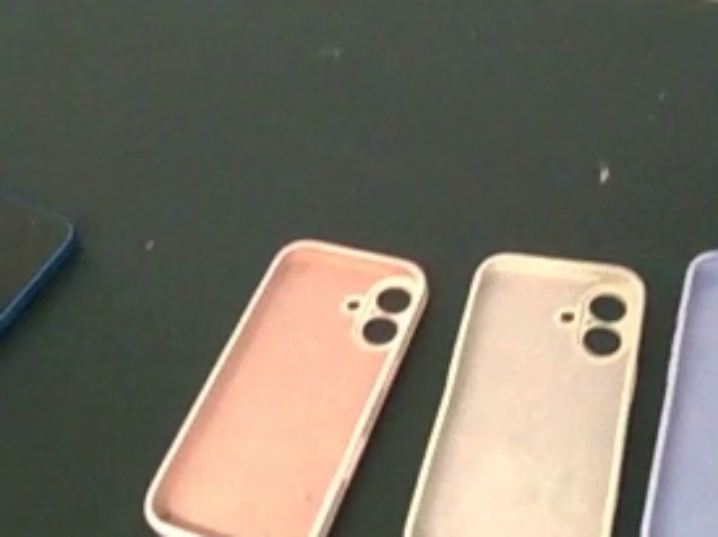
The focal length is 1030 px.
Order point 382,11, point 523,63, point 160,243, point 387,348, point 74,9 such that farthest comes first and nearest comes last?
point 74,9, point 382,11, point 523,63, point 160,243, point 387,348

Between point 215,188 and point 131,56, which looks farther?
point 131,56

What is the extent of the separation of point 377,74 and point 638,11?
151 millimetres

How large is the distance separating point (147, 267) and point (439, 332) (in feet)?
0.501

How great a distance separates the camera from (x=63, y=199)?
54.8 cm

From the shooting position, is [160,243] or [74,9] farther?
[74,9]

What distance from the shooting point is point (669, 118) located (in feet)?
1.677

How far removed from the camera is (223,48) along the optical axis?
0.603 metres

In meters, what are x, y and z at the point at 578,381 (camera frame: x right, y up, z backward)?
(0.092, -0.047, -0.425)

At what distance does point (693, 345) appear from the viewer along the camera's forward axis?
42.6 centimetres

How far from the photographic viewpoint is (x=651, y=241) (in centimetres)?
46.7

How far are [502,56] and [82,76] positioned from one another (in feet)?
0.813

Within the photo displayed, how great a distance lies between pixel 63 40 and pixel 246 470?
0.333 metres

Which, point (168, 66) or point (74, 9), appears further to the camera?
point (74, 9)

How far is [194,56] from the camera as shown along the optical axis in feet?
1.981

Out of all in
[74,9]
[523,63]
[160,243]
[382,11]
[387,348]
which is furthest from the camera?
[74,9]

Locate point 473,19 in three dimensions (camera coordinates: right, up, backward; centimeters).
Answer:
(6.6, 14.4, -58.4)

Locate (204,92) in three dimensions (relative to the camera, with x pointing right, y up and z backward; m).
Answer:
(-0.087, 0.100, -0.582)

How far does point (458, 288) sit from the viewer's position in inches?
18.48

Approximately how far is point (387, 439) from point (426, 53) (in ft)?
0.794

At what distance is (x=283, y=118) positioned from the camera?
558mm

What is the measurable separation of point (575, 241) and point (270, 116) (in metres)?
0.187

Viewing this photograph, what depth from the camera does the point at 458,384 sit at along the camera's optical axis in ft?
1.421
